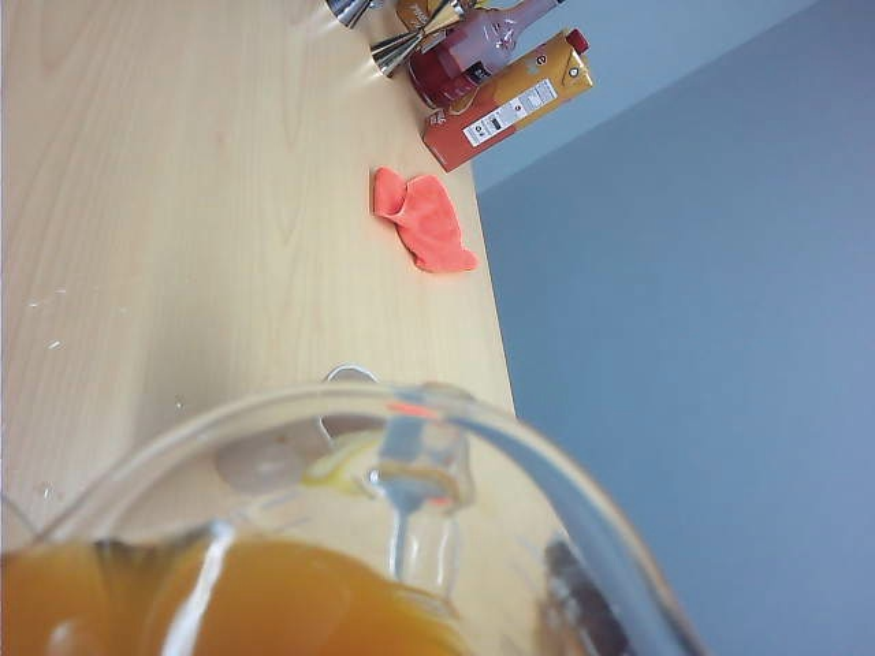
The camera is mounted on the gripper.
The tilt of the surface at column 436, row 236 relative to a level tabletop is 10°.
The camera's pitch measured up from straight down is 63°.
